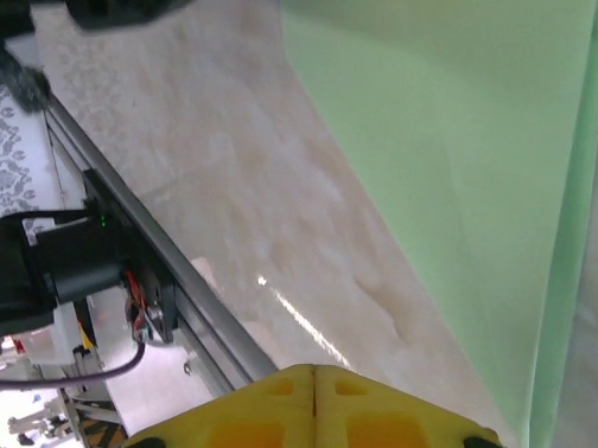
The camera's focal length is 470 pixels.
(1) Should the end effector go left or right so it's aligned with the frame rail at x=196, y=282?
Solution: The frame rail at x=196, y=282 lies to the gripper's left.
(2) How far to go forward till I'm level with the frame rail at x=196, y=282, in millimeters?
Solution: Looking down the gripper's axis, the fingertips are behind the frame rail at x=196, y=282 by 179 mm.
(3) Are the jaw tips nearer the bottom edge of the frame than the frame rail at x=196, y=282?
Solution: Yes.
